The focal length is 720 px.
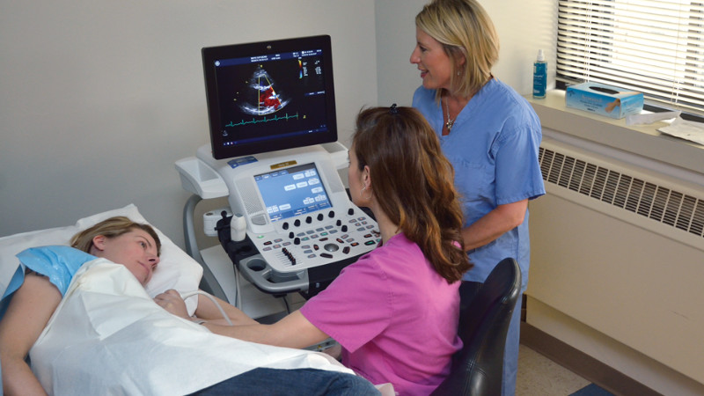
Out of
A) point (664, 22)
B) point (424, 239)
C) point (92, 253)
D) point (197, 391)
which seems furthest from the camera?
point (664, 22)

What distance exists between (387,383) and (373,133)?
53 cm

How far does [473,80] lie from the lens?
2023 millimetres

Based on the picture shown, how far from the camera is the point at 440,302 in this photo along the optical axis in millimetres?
1506

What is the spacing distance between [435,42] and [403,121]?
1.92ft

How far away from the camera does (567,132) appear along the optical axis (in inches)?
98.4

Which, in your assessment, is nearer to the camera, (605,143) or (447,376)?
(447,376)

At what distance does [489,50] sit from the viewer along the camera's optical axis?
201 cm

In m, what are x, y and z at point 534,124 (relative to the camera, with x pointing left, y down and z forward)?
(-0.51, -0.21, 2.01)

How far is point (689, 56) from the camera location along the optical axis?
7.64ft

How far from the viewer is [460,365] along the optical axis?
1.46 m

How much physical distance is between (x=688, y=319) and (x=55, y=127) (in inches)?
85.9

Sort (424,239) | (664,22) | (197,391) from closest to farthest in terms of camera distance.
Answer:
(197,391) < (424,239) < (664,22)

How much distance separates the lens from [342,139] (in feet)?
10.3

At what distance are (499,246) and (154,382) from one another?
116cm

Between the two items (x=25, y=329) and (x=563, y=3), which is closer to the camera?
(x=25, y=329)

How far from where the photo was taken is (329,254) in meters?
2.08

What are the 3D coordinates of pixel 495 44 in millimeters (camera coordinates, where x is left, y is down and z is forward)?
(-400, -429, 2010)

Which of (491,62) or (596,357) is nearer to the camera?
(491,62)

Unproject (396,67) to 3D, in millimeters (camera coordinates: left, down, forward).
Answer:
(-183, -538, 2959)

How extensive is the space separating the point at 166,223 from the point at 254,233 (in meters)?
0.81

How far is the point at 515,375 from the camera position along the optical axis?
2.20m

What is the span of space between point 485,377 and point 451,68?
0.94 m
